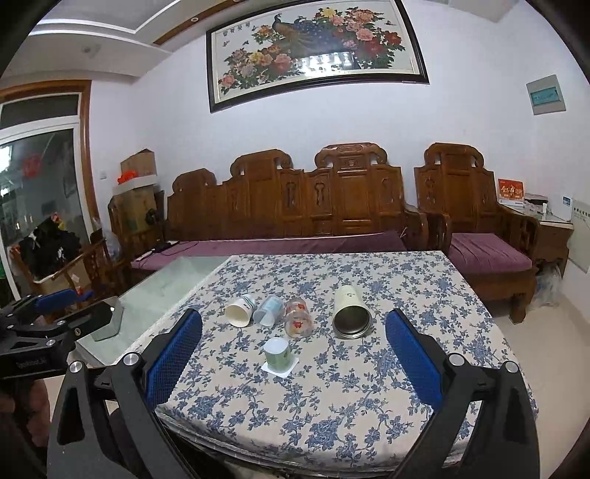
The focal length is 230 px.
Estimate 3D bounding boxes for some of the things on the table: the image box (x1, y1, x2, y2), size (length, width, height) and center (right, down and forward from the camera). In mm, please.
white paper cup: [263, 337, 292, 373]; [49, 43, 61]; [-34, 236, 412] mm

